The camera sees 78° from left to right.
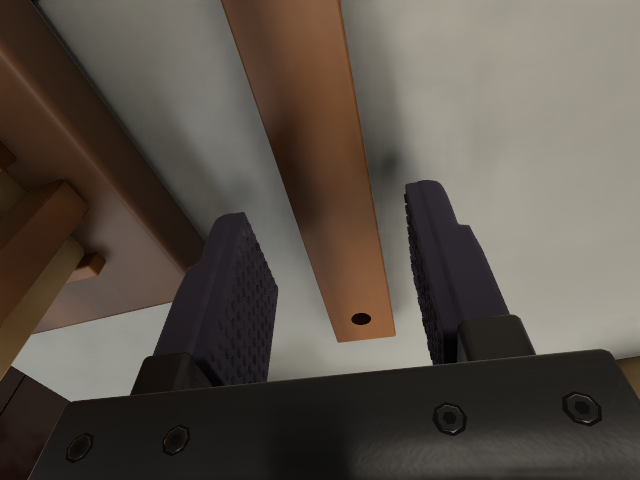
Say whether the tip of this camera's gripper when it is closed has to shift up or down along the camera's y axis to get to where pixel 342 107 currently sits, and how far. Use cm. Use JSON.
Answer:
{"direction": "up", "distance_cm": 4.1}

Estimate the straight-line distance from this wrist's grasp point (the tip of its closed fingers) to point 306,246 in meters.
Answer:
0.029

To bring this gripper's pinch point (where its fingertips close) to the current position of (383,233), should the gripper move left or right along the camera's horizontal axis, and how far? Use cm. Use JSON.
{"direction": "right", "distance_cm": 2.3}

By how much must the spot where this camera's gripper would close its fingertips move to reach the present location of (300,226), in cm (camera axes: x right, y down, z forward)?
(-1.2, -0.6, 2.0)

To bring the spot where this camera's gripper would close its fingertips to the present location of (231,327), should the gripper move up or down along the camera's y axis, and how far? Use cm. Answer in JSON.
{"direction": "down", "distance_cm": 2.1}

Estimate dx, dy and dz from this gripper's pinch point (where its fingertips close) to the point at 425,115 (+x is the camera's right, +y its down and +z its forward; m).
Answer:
(0.031, -0.044, 0.004)

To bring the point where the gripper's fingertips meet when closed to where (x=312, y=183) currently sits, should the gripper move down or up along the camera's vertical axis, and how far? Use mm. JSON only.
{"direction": "up", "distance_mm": 21}

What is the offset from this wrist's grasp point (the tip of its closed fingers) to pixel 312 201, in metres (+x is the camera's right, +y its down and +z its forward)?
(-0.007, -0.015, 0.012)

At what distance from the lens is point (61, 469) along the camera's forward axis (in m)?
0.065

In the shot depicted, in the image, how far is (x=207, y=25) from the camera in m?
0.118

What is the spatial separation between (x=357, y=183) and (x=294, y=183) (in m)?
0.022

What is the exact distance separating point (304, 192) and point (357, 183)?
0.019 metres

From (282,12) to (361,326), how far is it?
139 millimetres

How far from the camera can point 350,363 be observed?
0.241m

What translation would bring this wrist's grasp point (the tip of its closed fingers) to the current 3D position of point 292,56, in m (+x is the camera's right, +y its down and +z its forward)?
(-0.012, -0.052, -0.021)

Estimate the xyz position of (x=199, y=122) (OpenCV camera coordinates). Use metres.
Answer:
(-0.042, -0.041, 0.139)

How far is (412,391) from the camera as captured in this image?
0.203 feet

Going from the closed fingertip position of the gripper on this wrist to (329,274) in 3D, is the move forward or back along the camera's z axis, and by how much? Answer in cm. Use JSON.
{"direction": "forward", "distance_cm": 3.8}

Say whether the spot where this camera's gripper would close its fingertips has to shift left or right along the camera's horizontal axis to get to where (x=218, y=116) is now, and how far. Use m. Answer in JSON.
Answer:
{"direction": "left", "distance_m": 0.040}

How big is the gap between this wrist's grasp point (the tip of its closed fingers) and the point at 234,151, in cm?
5.2
